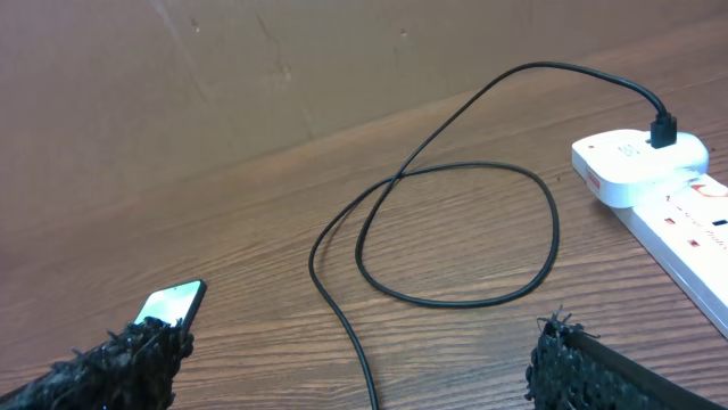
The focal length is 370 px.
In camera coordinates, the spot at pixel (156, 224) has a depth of 23.5in.
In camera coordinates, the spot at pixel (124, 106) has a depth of 25.1in.
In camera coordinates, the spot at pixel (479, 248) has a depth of 12.8in.
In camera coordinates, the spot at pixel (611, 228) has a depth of 11.6in.
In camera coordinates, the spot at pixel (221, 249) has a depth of 18.4in.
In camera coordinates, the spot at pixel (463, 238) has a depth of 13.4in.
